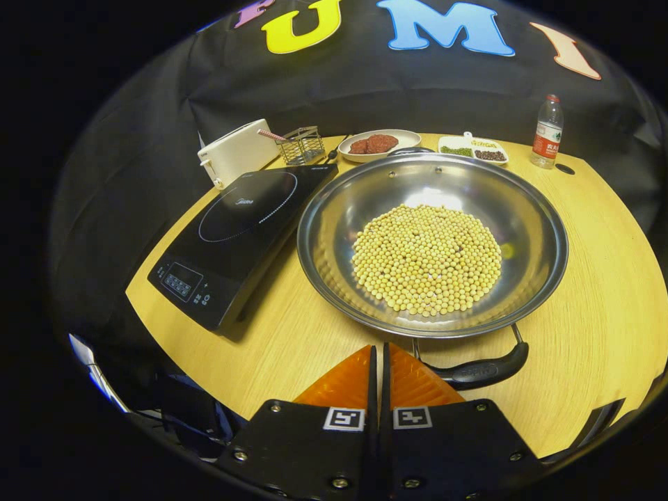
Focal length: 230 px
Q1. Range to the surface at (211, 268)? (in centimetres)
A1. I'd say 26.1 centimetres.

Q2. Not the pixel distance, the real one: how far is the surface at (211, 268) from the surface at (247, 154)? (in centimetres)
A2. Looks like 42.9 centimetres.

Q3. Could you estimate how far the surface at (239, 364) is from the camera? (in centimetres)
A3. That's 21.3 centimetres.

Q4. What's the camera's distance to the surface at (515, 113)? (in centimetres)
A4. 33.5 centimetres.

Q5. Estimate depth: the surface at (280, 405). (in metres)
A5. Close to 0.070 metres.

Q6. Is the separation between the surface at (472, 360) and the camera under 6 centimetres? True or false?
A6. False

